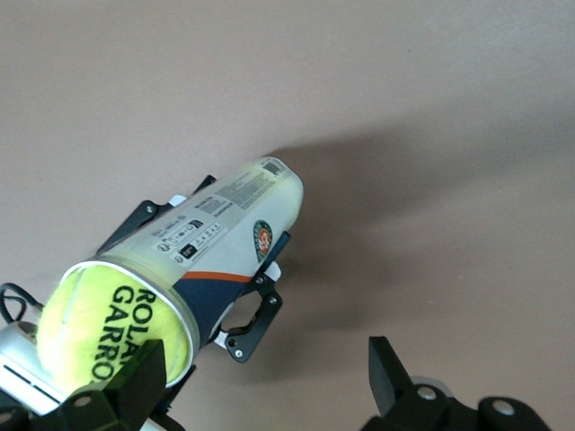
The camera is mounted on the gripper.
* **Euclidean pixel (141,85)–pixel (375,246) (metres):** 0.278
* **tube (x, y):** (225,239)
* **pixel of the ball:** (99,328)
